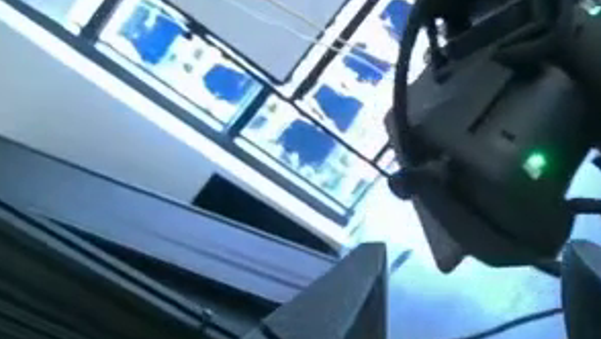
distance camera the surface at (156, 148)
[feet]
9.8
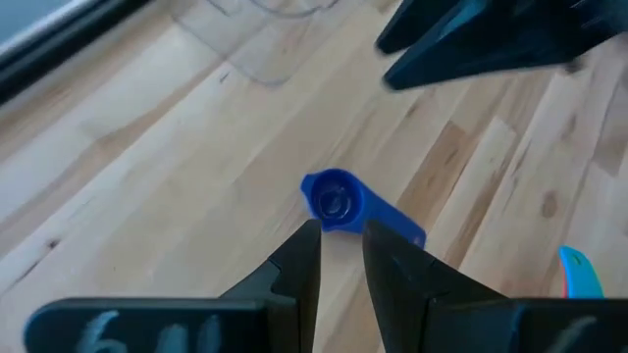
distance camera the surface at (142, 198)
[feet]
0.9
